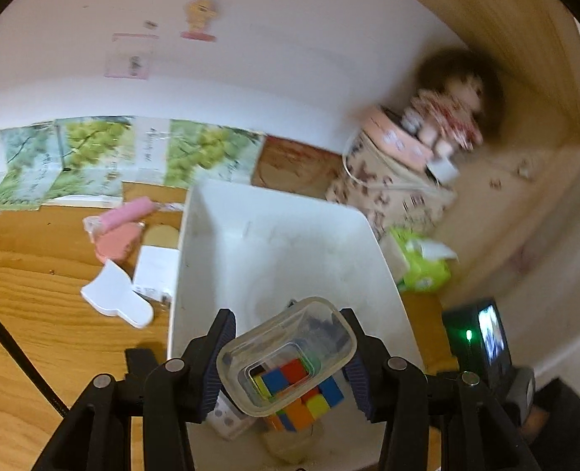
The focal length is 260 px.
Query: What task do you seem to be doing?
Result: Moving a clear round object into or out of a white bin.
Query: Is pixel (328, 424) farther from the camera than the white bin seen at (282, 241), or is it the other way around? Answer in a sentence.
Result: In terms of distance to the camera, between pixel (328, 424) and the white bin seen at (282, 241) the larger belongs to the white bin seen at (282, 241).
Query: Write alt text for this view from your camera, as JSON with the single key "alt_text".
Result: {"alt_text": "Black gripper fingers around a clear round object above a white bin on a wooden table, with assorted items nearby"}
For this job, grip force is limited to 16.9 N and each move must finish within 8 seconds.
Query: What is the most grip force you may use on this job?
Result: 16.9 N
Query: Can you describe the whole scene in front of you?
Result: A white bin with several items inside sits on a wooden table, and a round clear object is between the black gripper fingers above it. Small white and pink items lie to the left of the bin. A doll with dark curly hair, a patterned fabric item and a black device are to the right.
